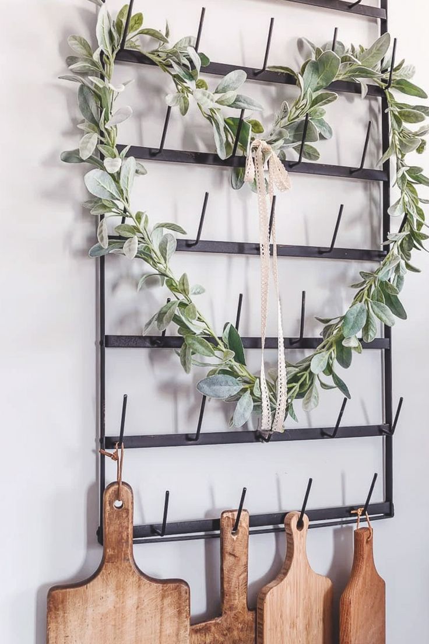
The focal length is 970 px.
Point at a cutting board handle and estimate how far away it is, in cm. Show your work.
Position in the image: (234, 562)
Edges: (234, 511), (234, 612)
Apparent size = 612 - 511 = 101 px
Physical size ≈ 16.2 cm
Depth = focal length · physical size / apparent size = 970 · 16.2 / 101 = 155.6 cm
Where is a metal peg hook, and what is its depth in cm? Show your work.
Position in the image: (200, 222)
Edges: (193, 245), (207, 192)
Apparent size = √((207 - 193)² + (245 - 192)²) = 55 px
Physical size ≈ 8.8 cm
Depth = focal length · physical size / apparent size = 970 · 8.8 / 55 = 155.2 cm
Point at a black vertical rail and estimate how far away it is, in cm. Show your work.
Position in the image: (101, 381)
Edges: (101, 56), (101, 543)
Apparent size = 543 - 56 = 487 px
Physical size ≈ 76.9 cm
Depth = focal length · physical size / apparent size = 970 · 76.9 / 487 = 153.2 cm
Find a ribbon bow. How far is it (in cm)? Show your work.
Position in the image: (265, 234)
Edges: (260, 138), (275, 429)
Apparent size = √((275 - 260)² + (429 - 138)²) = 291 px
Physical size ≈ 46.4 cm
Depth = focal length · physical size / apparent size = 970 · 46.4 / 291 = 154.7 cm
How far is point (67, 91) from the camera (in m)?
1.541
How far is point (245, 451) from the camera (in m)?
1.634
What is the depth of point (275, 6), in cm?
166.8
